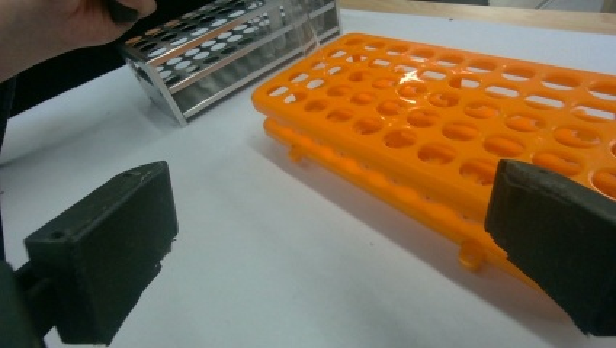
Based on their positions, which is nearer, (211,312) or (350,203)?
(211,312)

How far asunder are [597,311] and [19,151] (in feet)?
1.670

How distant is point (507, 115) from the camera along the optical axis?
16.9 cm

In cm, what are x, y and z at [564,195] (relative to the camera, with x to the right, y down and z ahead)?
(5.4, 0.5, 6.6)

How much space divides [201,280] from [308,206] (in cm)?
8.3

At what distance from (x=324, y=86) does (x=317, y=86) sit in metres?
0.010

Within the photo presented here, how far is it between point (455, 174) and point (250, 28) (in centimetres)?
30.5

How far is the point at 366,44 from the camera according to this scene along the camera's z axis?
270 mm

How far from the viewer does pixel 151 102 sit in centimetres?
39.3

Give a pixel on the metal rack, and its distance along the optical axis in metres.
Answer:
[234,44], 0.347 metres

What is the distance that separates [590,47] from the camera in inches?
11.02

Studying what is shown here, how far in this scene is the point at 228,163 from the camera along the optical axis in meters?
0.272

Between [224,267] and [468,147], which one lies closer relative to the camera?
[468,147]

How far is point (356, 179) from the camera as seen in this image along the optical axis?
0.201 m

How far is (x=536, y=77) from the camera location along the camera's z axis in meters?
0.186

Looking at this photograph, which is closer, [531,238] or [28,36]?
[531,238]

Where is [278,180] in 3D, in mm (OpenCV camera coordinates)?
(-22, 5, 243)

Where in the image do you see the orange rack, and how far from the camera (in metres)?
(452,118), 0.176 metres

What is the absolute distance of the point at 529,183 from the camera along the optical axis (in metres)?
0.072
